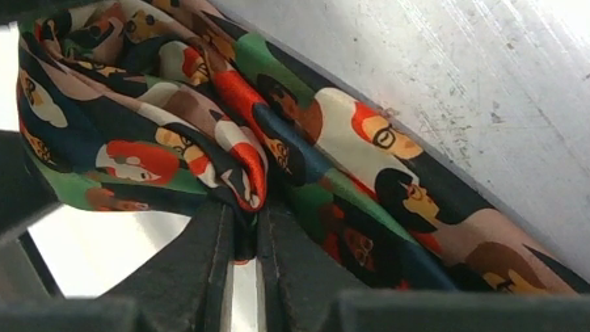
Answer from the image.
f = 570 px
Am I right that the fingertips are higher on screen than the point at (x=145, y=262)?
Yes.
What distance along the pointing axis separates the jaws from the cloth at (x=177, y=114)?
The remaining forward travel before the fingers are even with the cloth at (x=177, y=114) is 0.3 in.
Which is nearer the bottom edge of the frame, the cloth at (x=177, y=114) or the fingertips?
The fingertips are closer to the bottom edge than the cloth at (x=177, y=114).
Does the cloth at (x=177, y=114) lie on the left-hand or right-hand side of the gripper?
The side of the gripper that the cloth at (x=177, y=114) is on is the left.
